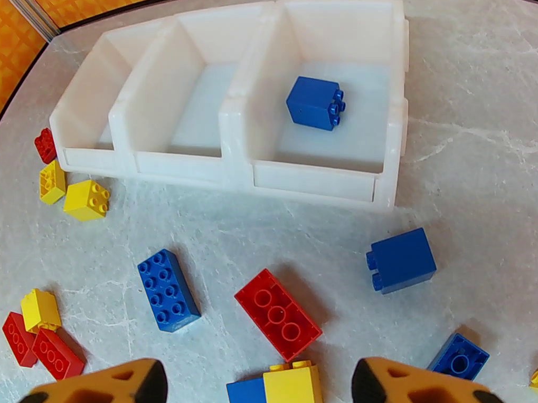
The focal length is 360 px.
Q1. Assuming they are the same real size, which would fill more of this camera's frame, the dark blue lego near (459, 358) or the blue studded plastic brick near (166, 287)?
A1. the dark blue lego

Q2. Which way, right or left in the camera view, would the blue studded plastic brick near (166, 287) need to slide to close the horizontal gap with the red lego near (285, 325)?
A2. right

Q3. Would a depth camera at this viewpoint give the blue studded plastic brick near (166, 287) a lesser depth reading than the dark blue lego near (459, 358)?
A3. no

Q4. The blue studded plastic brick near (166, 287) lands on which side, left or right, if the image is flipped side-to-side?
A4. right

Q5. In the horizontal range covered by the dark blue lego near (459, 358) and the red lego near (285, 325), is the dark blue lego near (459, 358) at the left or right end?
A5. right

